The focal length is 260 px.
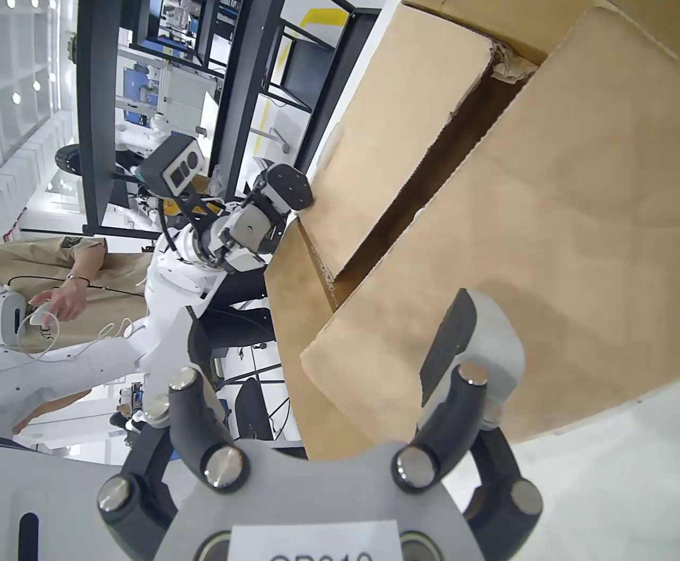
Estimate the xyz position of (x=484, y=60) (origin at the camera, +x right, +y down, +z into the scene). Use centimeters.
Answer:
(9.2, -13.5, 14.1)

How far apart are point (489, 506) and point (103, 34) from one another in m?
0.840

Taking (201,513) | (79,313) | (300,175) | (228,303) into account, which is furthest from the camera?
(228,303)

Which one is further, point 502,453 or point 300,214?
point 300,214

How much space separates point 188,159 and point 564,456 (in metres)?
0.488

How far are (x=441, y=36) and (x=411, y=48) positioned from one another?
27 mm

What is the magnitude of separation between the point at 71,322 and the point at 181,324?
0.831 metres

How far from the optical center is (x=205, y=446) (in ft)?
0.207

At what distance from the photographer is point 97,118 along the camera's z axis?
1.640 ft

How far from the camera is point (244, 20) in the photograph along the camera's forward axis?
634mm

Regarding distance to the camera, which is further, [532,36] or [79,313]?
[79,313]

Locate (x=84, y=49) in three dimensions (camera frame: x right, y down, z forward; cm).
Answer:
(-44.1, -42.2, 39.0)

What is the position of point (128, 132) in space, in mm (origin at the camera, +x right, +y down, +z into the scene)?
(-1042, -774, 1228)

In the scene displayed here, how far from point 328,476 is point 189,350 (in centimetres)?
6.2

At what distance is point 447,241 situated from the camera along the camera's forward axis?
13.1 centimetres

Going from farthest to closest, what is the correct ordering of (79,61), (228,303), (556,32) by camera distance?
(228,303)
(79,61)
(556,32)

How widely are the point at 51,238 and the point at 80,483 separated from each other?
0.735 m

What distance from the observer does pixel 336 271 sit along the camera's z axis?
0.281 meters

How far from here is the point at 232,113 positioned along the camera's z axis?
2.280ft

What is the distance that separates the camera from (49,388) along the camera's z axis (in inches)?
15.71

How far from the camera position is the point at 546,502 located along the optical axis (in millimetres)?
242

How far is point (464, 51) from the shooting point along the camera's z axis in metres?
0.150

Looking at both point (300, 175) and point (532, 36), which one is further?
point (300, 175)
